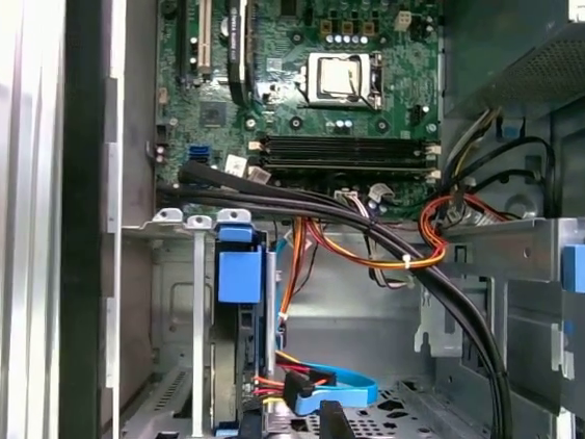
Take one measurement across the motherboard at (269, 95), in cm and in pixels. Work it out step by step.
Actual size ≈ 24.5 cm
Endpoints: (156, 93), (439, 100)
Size in the image = sqrt((439 - 156)^2 + (100 - 93)^2) = 283 px
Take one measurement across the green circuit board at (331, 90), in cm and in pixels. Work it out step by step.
Actual size ≈ 24.5 cm
Endpoints: (156, 90), (439, 90)
Size in the image = 439 - 156 = 283 px
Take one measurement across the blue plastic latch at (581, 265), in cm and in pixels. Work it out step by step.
Actual size ≈ 2.4 cm
Endpoints: (581, 244), (581, 292)
Size in the image = 292 - 244 = 48 px
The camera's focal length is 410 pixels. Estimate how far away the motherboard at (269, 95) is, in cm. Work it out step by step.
Distance = focal length * actual size / size in the image = 410 * 24.5 / 283 = 35.5 cm
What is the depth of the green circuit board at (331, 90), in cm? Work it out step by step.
Distance = focal length * actual size / size in the image = 410 * 24.5 / 283 = 35.5 cm
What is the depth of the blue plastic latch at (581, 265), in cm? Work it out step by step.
Distance = focal length * actual size / size in the image = 410 * 2.4 / 48 = 20.5 cm
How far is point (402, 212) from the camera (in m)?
0.36
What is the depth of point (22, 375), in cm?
36.6
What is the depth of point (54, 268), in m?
0.37
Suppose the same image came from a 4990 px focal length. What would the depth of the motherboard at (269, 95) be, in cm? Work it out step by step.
Distance = focal length * actual size / size in the image = 4990 * 24.5 / 283 = 432.0 cm
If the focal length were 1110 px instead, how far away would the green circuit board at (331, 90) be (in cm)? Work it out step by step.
Distance = focal length * actual size / size in the image = 1110 * 24.5 / 283 = 96.1 cm
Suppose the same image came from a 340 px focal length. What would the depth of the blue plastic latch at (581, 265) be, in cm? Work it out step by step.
Distance = focal length * actual size / size in the image = 340 * 2.4 / 48 = 17.0 cm
